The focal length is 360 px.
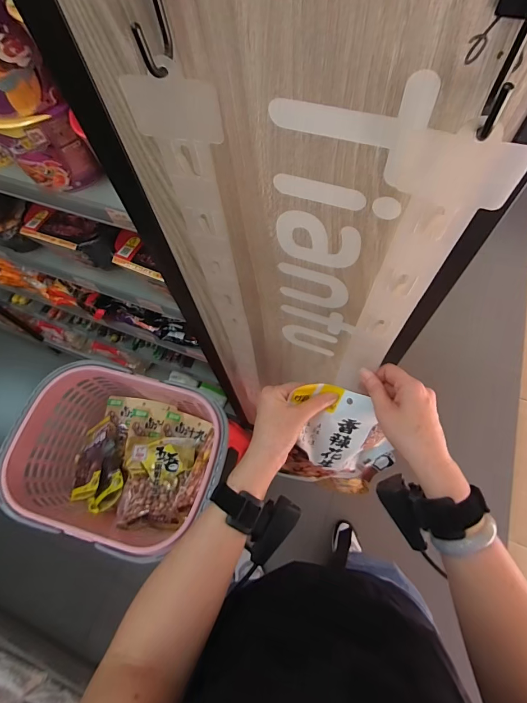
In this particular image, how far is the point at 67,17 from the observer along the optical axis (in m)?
0.225

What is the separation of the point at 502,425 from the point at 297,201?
1.549 m

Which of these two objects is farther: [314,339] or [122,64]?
[314,339]

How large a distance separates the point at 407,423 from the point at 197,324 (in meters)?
0.397

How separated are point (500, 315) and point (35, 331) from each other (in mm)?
1943

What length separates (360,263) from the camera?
323 mm

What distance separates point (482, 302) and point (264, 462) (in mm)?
1543

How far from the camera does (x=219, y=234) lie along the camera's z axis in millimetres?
336

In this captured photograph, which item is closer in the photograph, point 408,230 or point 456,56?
point 456,56

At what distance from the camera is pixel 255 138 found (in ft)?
0.822

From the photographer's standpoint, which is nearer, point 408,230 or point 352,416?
point 408,230

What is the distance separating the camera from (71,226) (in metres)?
0.652

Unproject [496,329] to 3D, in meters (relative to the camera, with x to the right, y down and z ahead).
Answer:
(1.028, -0.100, 1.518)

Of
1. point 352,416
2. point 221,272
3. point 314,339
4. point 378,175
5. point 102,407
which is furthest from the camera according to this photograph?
point 102,407

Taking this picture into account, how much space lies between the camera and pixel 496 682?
305mm

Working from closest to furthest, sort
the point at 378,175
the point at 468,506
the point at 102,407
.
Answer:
the point at 378,175 < the point at 468,506 < the point at 102,407

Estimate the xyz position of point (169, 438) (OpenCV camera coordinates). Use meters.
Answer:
(-0.211, 0.194, 0.831)

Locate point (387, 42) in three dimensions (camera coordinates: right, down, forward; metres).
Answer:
(0.063, -0.157, 0.169)

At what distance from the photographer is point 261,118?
0.234 m

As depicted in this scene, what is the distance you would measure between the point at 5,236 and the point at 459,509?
872mm

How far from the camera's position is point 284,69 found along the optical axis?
0.200 metres

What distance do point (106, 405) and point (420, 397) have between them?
771 mm

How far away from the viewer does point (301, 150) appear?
243 millimetres
